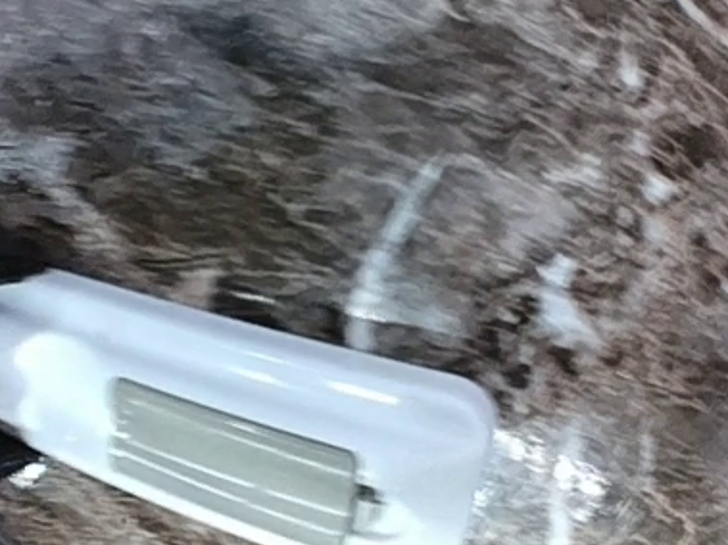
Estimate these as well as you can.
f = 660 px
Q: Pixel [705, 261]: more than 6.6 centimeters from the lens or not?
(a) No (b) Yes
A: (b) Yes
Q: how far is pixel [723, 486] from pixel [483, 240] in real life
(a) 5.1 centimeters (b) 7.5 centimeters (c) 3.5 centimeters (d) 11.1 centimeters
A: (b) 7.5 centimeters
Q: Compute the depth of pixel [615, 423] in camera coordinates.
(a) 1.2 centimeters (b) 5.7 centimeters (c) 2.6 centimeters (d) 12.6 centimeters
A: (d) 12.6 centimeters
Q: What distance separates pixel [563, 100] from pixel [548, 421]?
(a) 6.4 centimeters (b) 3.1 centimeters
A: (a) 6.4 centimeters
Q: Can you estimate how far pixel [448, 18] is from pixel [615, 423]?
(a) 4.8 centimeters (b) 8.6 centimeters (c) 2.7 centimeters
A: (b) 8.6 centimeters
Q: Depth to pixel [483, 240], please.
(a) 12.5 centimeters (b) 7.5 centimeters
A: (a) 12.5 centimeters
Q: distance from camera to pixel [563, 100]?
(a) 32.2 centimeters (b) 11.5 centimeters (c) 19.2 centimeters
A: (b) 11.5 centimeters
